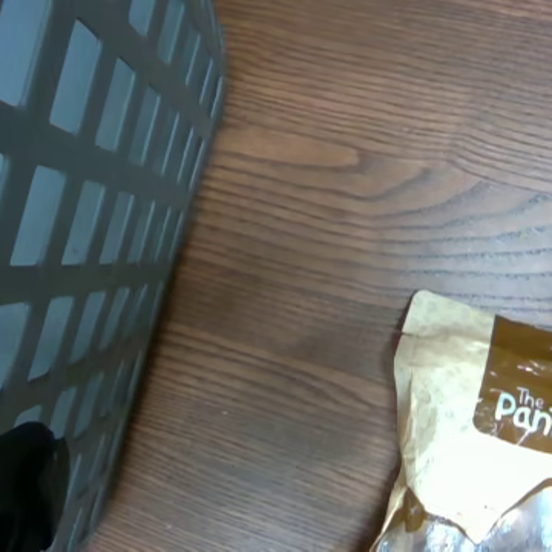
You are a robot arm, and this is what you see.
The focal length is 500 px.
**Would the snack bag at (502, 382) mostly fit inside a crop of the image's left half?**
no

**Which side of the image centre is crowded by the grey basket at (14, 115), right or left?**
left

